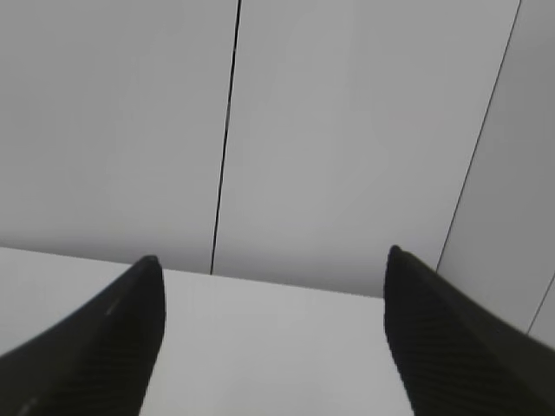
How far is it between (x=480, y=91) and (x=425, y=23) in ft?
0.472

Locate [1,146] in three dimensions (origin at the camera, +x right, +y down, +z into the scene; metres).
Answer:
(-0.426, -0.071, 0.658)

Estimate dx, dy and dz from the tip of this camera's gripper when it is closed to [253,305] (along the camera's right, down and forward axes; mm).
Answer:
(-38, 148, 532)

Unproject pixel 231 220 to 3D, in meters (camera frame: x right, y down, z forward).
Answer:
(-0.082, 0.049, 0.731)

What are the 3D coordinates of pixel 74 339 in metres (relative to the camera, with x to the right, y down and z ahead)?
(-0.037, 0.027, 0.078)

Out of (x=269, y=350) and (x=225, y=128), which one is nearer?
(x=269, y=350)

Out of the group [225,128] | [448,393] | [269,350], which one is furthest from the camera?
[225,128]

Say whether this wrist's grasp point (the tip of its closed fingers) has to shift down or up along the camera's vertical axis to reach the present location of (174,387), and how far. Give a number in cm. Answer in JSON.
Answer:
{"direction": "down", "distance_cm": 19.7}

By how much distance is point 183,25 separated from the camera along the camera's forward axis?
614 millimetres

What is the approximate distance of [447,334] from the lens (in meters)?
0.082

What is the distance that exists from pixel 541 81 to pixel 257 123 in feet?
1.321

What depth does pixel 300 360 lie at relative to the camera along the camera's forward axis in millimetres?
558

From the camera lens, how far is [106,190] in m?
0.697

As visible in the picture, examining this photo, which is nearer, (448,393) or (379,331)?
(448,393)

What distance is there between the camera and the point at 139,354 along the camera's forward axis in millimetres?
100

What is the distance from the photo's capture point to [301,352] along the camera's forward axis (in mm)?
572

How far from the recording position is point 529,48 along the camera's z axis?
2.006 ft

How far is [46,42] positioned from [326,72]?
1.332ft

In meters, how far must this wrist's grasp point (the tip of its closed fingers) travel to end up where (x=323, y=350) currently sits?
0.503

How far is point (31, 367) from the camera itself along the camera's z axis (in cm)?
6.9

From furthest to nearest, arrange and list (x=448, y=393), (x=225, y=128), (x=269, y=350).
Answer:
(x=225, y=128), (x=269, y=350), (x=448, y=393)

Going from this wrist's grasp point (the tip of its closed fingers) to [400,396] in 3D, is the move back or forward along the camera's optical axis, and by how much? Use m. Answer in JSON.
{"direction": "forward", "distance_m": 0.404}

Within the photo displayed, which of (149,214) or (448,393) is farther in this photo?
(149,214)

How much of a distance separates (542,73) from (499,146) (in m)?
0.121

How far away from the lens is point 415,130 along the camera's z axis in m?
0.697

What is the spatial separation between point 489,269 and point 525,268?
0.078 metres

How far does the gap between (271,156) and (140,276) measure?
1.960ft
